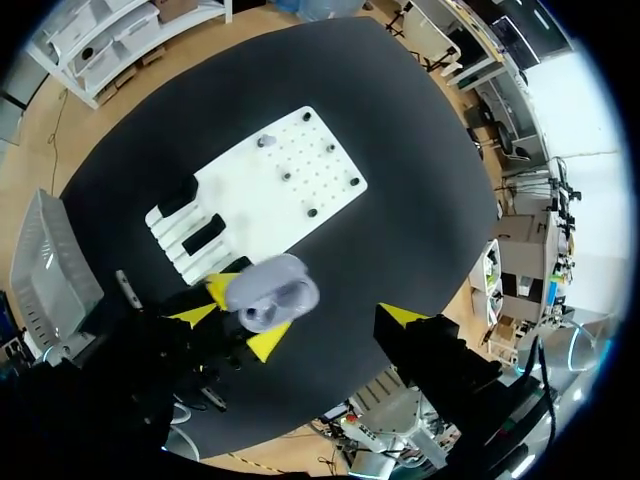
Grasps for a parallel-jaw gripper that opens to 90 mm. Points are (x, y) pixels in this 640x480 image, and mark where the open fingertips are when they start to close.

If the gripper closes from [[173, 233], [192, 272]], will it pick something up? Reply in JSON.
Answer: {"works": false, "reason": "slips"}

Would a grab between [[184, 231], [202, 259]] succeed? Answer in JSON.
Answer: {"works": true}

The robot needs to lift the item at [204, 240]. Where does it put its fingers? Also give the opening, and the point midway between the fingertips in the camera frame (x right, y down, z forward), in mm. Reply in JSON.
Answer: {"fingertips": [[178, 248], [234, 215]], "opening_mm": 90, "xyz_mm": [-130, -2, 250]}

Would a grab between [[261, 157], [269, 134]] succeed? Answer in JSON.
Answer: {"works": true}

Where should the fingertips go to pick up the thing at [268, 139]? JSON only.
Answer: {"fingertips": [[242, 140], [289, 150]]}

